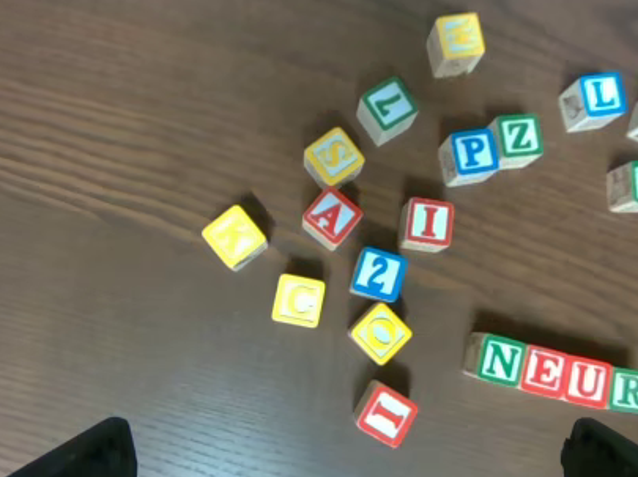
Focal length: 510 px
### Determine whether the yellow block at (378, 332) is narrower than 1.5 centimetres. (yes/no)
no

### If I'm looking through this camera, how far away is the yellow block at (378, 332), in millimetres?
It's roughly 327 millimetres from the lens.

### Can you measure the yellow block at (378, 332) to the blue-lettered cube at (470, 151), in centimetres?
Just about 14 centimetres.

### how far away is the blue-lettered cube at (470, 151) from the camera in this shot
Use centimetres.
It's 34 centimetres away.

